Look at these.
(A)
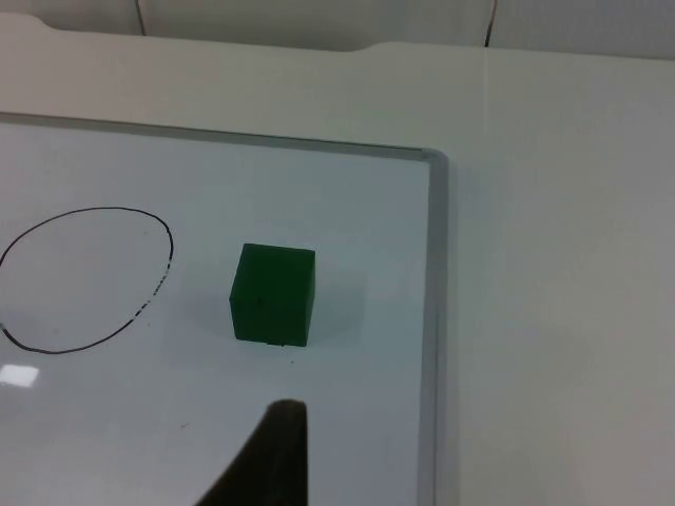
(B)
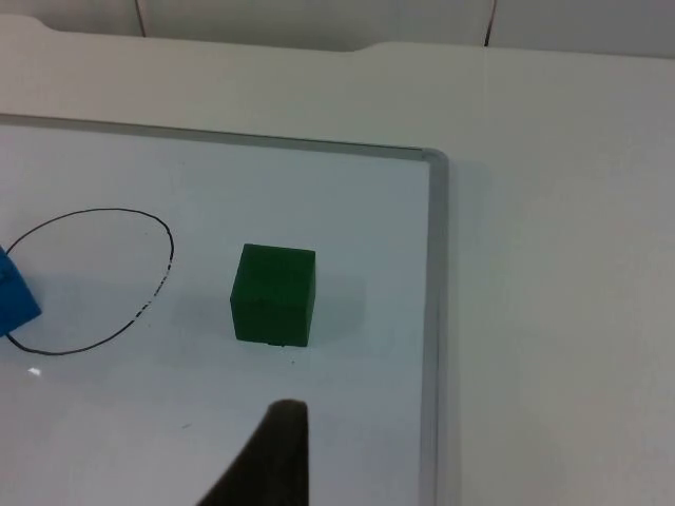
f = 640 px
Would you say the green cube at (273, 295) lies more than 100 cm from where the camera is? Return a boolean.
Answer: False
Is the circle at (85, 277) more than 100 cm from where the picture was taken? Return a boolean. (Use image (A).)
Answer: False
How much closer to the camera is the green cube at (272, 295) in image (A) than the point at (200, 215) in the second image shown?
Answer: 11.5 cm.
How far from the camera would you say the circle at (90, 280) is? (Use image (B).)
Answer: Approximately 48.0 cm.
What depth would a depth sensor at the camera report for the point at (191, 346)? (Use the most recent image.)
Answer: Approximately 44.4 cm.
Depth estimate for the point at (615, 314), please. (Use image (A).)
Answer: Approximately 46.9 cm.
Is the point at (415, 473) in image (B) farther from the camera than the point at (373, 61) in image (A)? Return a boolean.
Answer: False
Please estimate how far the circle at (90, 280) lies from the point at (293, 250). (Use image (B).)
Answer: Approximately 16.1 cm.
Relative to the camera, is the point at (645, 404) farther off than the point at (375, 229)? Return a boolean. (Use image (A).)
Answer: False
